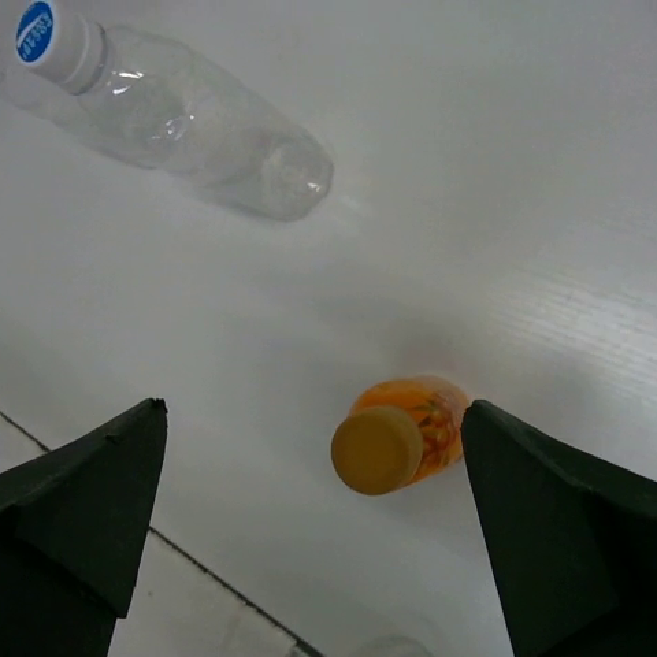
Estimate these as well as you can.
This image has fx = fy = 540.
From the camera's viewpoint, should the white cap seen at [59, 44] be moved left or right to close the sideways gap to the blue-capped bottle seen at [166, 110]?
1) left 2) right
2

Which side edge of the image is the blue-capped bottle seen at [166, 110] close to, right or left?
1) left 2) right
1

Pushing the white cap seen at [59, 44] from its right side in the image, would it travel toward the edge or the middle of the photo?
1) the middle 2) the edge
2

